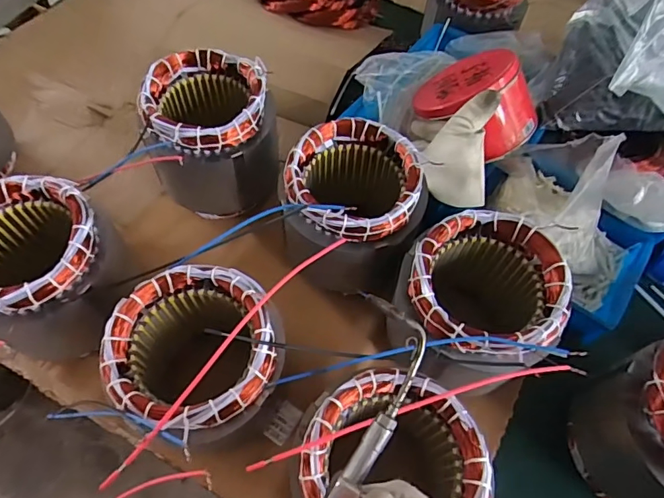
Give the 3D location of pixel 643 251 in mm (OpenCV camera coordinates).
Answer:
(373, 3, 574)

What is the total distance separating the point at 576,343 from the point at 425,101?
0.345 metres

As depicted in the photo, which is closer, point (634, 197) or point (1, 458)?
point (634, 197)

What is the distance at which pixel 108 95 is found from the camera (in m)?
0.784

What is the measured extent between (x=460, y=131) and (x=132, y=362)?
0.408 metres

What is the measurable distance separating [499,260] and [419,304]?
0.123 metres

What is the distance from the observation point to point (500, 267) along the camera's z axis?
0.501 meters

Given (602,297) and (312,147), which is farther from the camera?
(602,297)

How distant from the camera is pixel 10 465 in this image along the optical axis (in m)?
1.191

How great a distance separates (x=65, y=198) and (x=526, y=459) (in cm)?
54.3

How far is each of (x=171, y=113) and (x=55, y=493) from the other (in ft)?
3.533

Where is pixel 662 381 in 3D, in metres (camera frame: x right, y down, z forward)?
(0.267, 0.107, 0.388)

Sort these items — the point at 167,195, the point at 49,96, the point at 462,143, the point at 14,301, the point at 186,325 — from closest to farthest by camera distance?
1. the point at 14,301
2. the point at 186,325
3. the point at 462,143
4. the point at 167,195
5. the point at 49,96

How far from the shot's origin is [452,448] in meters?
0.385

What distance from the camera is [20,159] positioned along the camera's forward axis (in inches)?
26.43

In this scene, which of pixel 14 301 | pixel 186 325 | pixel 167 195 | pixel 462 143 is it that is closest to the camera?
pixel 14 301

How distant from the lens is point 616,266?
597mm

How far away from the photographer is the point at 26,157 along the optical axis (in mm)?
674

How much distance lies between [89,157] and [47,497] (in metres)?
0.941

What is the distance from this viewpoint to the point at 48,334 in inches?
21.49

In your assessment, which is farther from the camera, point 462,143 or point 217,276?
point 462,143

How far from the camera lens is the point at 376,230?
0.458 metres

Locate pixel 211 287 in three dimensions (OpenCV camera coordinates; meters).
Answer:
(-0.112, 0.036, 0.442)
